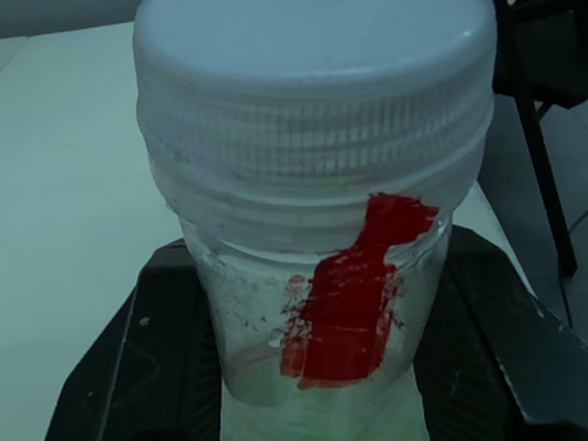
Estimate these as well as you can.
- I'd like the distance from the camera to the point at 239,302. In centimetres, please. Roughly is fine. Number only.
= 7
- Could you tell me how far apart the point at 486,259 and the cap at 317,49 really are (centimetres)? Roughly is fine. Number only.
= 3
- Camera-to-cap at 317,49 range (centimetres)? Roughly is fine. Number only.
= 6
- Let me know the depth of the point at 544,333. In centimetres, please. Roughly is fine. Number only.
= 6
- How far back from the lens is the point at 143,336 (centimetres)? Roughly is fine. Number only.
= 6
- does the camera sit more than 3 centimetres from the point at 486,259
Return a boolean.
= True
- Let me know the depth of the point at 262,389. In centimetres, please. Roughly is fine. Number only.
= 8
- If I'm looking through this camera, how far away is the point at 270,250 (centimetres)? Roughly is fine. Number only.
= 6
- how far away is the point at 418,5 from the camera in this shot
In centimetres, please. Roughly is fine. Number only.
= 6
